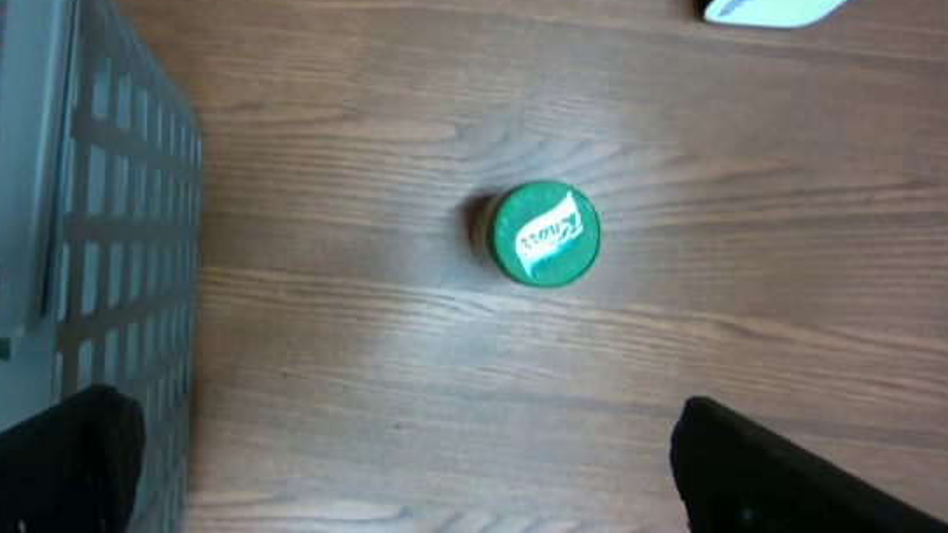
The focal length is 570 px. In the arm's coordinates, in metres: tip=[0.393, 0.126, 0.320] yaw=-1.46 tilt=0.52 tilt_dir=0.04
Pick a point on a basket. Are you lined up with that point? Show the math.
Basket: pixel (20, 138)
Where the gripper would land: (380, 292)
Error right in the image: about -0.098 m
Error up in the image: about 0.056 m
Image right, in the arm's axes = (cos(yaw), sin(yaw)) = (cos(-1.46), sin(-1.46)) = (0.111, -0.994)
Image up, in the arm's axes = (-sin(yaw), cos(yaw)) = (0.994, 0.111)
Move = error right * image right + error up * image up = -0.098 * (0.111, -0.994) + 0.056 * (0.994, 0.111) = (0.045, 0.104) m
Goal = tip + move = (0.393, 0.126) + (0.045, 0.104) = (0.438, 0.230) m
Length of the move = sqrt(0.045^2 + 0.104^2) = 0.113 m
Lined up (within 0.02 m)? 0.113 >= 0.02, so no
